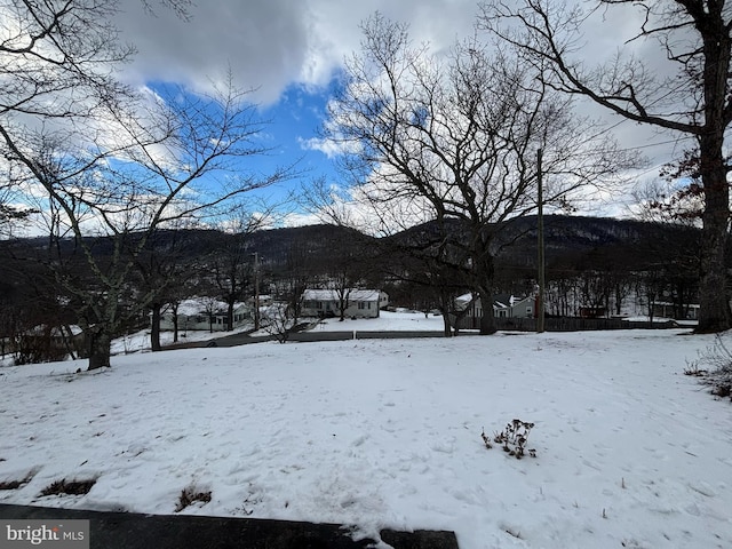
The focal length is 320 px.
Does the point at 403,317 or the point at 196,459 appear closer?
the point at 196,459

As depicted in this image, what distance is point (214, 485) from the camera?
242 cm

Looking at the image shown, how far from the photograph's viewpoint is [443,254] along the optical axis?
12.4 metres

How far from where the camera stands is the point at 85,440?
125 inches

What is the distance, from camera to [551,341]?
9.19 m

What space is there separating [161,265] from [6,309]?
9294 millimetres

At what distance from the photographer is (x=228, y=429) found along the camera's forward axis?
3.38m

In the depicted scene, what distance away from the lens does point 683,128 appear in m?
8.26

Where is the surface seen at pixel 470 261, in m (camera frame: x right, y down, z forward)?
(4.61, -0.58, 14.10)

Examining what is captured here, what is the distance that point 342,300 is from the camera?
121 feet

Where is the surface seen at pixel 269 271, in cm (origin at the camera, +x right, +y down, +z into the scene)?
(-859, -25, 2842)

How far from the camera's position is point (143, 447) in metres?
3.00

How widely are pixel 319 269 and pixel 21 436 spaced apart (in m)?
16.0

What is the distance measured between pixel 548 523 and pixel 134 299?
10.5 m

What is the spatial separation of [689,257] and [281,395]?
12.3 metres

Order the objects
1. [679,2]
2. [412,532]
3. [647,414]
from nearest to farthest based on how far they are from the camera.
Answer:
1. [412,532]
2. [647,414]
3. [679,2]

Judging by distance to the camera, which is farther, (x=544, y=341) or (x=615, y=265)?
(x=615, y=265)

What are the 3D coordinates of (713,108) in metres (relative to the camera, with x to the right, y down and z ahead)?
(8.51, -4.08, 7.84)

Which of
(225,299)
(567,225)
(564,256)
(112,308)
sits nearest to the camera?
(112,308)

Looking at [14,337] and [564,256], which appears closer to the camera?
[14,337]

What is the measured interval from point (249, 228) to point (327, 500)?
764cm

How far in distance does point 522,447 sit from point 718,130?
32.8ft

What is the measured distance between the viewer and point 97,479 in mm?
2516
